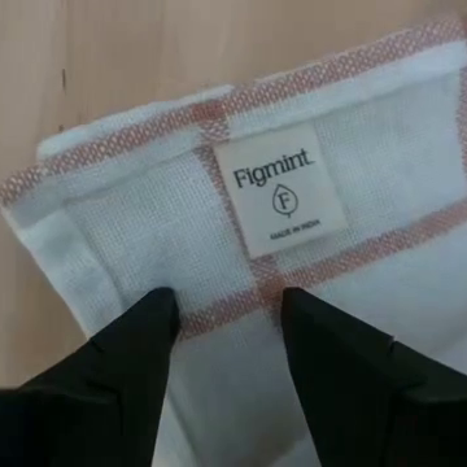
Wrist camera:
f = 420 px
Query: How much farther forward along the gripper's pointing direction is the white tag near (279, 188) than the fingertips? Use a full sentence.
Result: Projected onto the approach axis, the distance from the fingertips to the white tag near (279, 188) comes to 0.4 inches.
Query: Determine the lateral and vertical displacement of the end effector required to align it with the white tag near (279, 188) in the gripper's frame. Use a full sentence.
Result: Centering the claw on the white tag near (279, 188) means moving it 0.5 inches to the right and 1.2 inches up.
